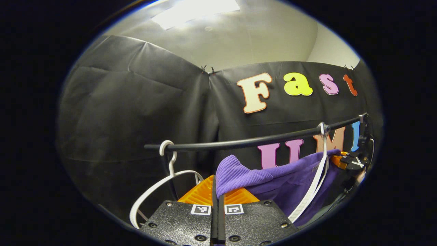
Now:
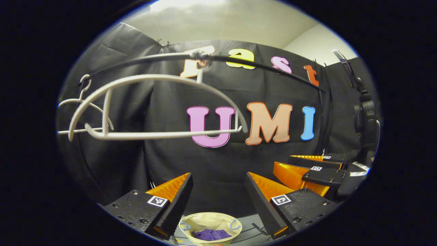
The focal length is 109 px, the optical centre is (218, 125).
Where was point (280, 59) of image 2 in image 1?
[325, 76]
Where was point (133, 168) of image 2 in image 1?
hidden
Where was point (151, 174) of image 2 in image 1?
hidden
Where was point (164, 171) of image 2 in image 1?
hidden
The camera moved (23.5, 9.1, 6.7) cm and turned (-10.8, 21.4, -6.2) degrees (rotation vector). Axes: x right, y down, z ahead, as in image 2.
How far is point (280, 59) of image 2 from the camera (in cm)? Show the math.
Same point in image 1: (325, 76)
Lens distortion: too large to triangulate
Estimated depth ≈ 61.3 cm
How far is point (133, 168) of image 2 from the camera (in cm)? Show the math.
Same point in image 1: hidden, so can't triangulate
Estimated depth ≈ 52.1 cm
